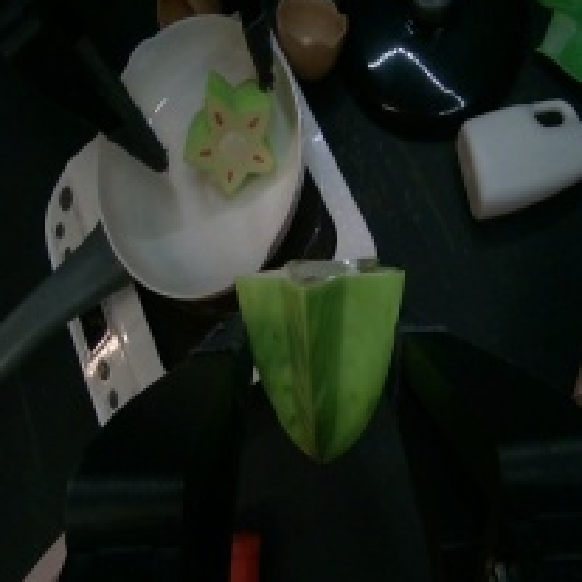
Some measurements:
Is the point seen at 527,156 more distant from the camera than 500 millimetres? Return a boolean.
false
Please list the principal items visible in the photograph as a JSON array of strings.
["white pan with a dark handle", "green star-shaped slice", "large green pointed piece", "white object with an oval hole", "shiny black rounded object", "brown eggshell-like object", "black gripper parts", "red object at the bottom edge"]
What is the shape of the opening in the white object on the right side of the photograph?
The opening is roughly oval.
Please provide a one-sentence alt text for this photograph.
A dim view from above shows a white pan holding a green star-shaped slice, with a larger green piece in front of it on a dark surface.
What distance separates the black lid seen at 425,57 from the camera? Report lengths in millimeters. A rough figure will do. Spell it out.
two hundred forty-nine millimetres
